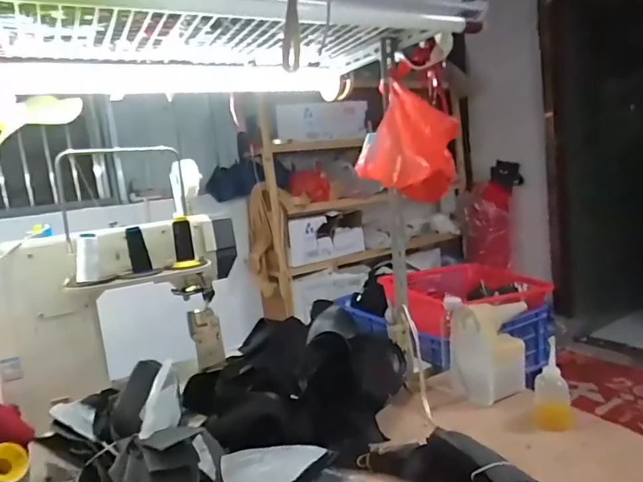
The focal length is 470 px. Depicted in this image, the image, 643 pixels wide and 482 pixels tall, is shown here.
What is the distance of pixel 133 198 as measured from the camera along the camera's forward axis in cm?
225.6

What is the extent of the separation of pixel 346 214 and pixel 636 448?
1.828 metres

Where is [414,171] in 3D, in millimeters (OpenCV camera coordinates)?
(188, -139, 942)

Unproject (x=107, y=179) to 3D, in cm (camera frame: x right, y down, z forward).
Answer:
(-100.8, -28.9, 220.5)

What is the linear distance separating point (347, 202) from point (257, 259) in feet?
1.818

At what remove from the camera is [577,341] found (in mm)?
2540

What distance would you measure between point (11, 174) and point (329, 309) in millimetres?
1759

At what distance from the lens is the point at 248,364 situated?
0.956 m

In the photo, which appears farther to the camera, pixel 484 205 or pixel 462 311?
pixel 484 205

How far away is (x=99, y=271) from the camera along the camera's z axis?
1.005m

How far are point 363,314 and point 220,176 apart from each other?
1.326 meters

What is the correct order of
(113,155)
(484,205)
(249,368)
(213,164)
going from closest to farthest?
(249,368) → (113,155) → (213,164) → (484,205)

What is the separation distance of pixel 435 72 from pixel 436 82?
21 millimetres

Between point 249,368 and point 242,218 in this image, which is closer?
point 249,368

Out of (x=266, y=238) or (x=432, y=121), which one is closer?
(x=432, y=121)

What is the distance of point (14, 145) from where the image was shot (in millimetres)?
2055

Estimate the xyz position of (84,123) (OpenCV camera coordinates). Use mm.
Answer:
(-1076, -531, 2124)

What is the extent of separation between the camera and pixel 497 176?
2.777m

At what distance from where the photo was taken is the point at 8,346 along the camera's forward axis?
941 mm

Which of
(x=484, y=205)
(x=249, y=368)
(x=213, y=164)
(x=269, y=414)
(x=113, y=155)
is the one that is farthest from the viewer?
(x=484, y=205)

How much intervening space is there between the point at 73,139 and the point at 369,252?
148.7cm

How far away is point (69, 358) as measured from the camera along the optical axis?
97.9 centimetres

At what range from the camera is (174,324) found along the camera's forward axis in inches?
61.21
